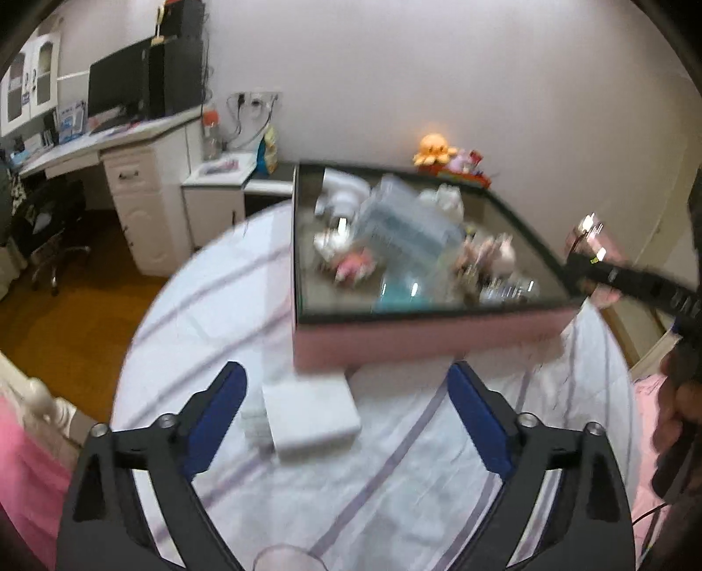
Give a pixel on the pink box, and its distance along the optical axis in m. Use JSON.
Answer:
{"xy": [430, 338], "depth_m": 0.170}

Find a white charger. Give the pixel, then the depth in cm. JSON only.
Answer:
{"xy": [309, 415], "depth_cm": 13.4}

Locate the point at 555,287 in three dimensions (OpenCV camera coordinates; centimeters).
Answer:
(23.6, -0.2, 23.5)

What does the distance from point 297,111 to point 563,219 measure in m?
1.875

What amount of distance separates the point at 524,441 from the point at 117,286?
5.116 ft

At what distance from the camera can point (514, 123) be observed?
105.3 centimetres

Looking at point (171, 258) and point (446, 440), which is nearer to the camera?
point (446, 440)

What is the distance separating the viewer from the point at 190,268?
0.228 metres

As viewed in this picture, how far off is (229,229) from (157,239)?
13.79 inches

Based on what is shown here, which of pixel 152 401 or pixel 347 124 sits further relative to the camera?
pixel 347 124

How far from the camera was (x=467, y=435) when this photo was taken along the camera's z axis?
0.151 meters

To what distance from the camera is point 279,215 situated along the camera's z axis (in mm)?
308

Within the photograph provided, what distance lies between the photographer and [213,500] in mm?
101

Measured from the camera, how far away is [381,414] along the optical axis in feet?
0.521

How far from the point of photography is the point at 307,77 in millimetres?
973

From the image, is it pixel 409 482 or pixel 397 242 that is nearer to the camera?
pixel 409 482

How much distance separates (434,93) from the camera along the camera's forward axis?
1014mm

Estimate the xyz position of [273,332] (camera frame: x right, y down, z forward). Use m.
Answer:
(-0.052, 0.032, 0.191)

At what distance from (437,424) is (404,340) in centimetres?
6.3
